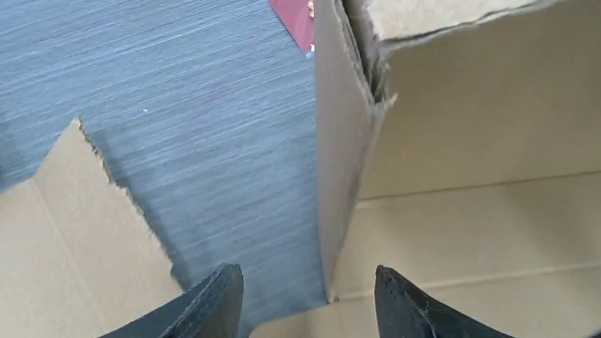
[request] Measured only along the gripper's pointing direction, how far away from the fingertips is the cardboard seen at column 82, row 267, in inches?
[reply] 2.0in
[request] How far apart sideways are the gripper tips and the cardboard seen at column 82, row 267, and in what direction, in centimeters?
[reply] 13.6cm left
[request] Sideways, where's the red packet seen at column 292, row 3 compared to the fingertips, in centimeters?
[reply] 1.3cm left
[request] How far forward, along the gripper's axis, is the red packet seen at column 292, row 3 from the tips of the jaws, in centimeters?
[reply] 24.0cm
